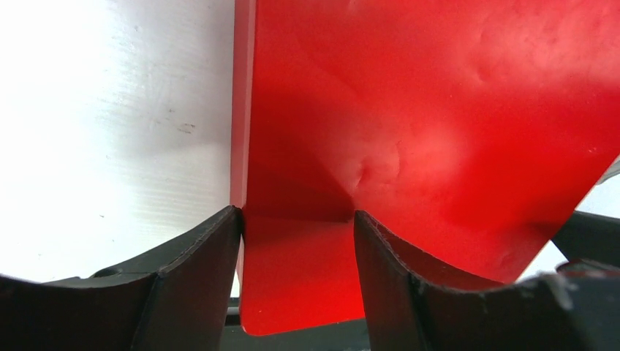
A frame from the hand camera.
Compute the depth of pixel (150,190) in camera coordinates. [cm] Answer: Approx. 18.7 centimeters.
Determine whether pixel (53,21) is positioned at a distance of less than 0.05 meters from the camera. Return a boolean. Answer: False
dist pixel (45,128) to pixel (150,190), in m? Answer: Approx. 0.058 meters.
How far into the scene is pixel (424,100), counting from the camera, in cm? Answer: Approx. 12.9 centimeters.
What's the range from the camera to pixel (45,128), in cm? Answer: Approx. 15.0 centimeters.
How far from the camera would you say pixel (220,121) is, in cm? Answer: Approx. 17.9 centimeters.
